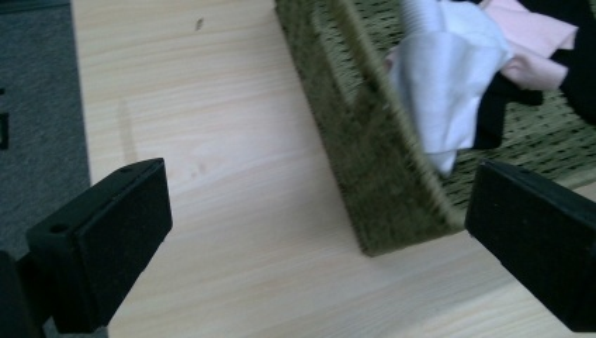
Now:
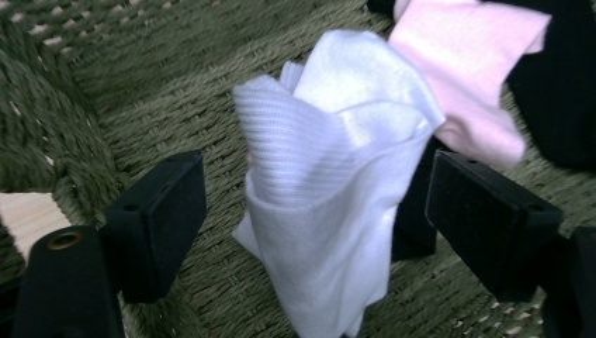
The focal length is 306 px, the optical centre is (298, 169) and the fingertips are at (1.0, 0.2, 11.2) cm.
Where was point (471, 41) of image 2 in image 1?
[527, 31]
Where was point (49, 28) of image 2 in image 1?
out of view
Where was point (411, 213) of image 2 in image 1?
[486, 117]
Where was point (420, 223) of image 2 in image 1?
[494, 123]
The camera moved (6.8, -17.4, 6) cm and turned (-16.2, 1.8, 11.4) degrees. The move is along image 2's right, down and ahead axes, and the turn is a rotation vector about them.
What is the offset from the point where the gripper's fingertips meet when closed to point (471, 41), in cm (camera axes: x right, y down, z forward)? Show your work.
Match in image 1: (527, 31)
Lens distortion: small
Without the rotation = (527, 31) rotated by (16.2, -1.8, -11.4) degrees = (514, -141)
Parallax in y = -141 - 41 = -182 px
Pixels from centre = -141 - 169 = -310 px
Depth = (focal length · move down - pixels from centre · move ahead) / parallax = (306 · (-17.4) - (-310) · 6) / (-182) = (-5324.4 - (-1860)) / (-182) = -3464.4 / (-182) = 19.0 cm
Right of the camera ≈ 10.9 cm
Down from the camera ≈ -8.0 cm
Offset = (right, down, depth) - fingertips = (10.9, -8.0, 19.0) - (1.0, 0.2, 11.2) = (9.9, -8.2, 7.8) cm
Between the fingers? no
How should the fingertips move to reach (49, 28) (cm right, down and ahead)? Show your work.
Match in image 1: out of view, so can't triangulate
Depth ≈ 15.2 cm
Right of the camera = (x - centre x) · depth / focal length = (49 - 298) · 15.2 / 306 = -12.4 cm
Down from the camera = (y - centre y) · depth / focal length = (28 - 169) · 15.2 / 306 = -7.0 cm
Offset = (right, down, depth) - fingertips = (-12.4, -7.0, 15.2) - (1.0, 0.2, 11.2) = (-13.4, -7.2, 4.0) cm
Between the fingers? no
